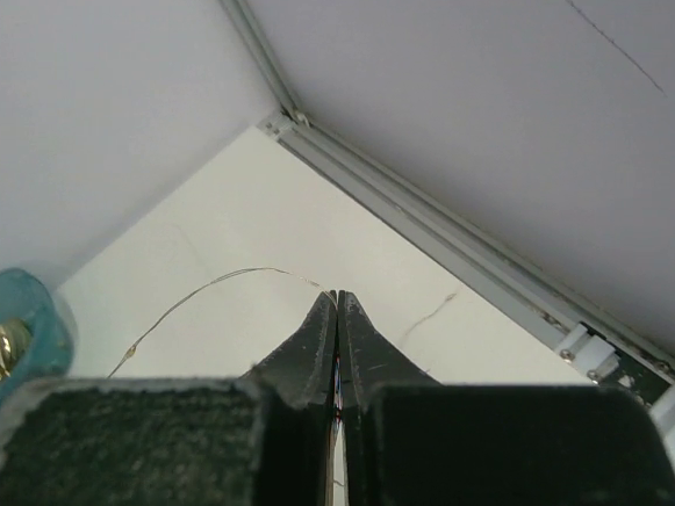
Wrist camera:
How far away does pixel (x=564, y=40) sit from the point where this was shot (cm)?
28.6 cm

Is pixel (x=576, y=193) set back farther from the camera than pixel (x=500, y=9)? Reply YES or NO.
YES

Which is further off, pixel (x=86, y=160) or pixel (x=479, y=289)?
pixel (x=86, y=160)

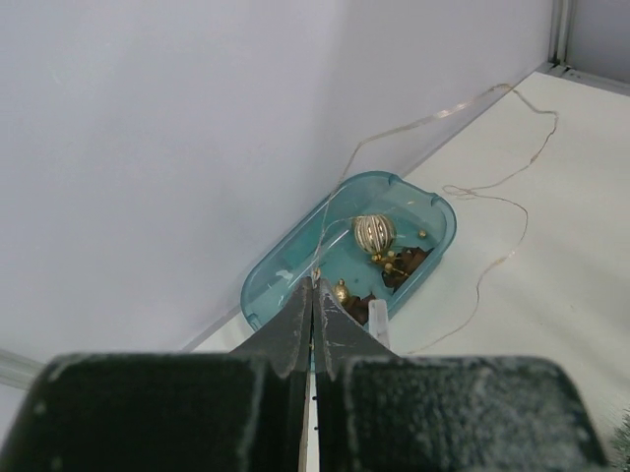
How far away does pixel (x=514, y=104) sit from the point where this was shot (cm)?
81.0 cm

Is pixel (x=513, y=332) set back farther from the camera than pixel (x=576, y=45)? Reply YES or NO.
NO

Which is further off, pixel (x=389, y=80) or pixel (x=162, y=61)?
pixel (x=389, y=80)

